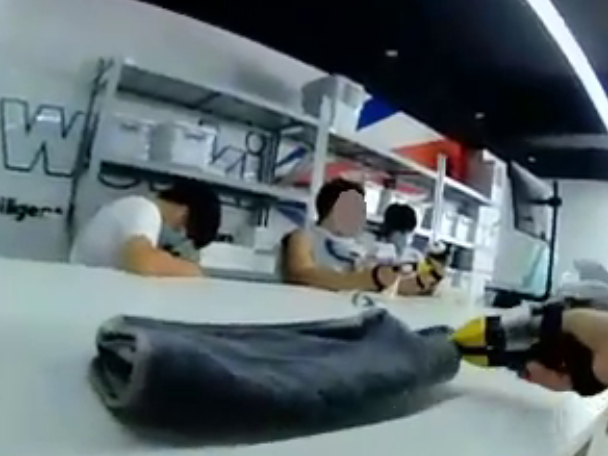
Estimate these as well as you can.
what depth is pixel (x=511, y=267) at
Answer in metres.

5.639

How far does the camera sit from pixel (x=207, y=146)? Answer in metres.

2.663

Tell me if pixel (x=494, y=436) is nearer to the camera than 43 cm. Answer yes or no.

Yes

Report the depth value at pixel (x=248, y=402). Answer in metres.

0.251

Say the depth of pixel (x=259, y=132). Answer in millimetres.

3902

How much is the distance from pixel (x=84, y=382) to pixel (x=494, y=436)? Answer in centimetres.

32.0

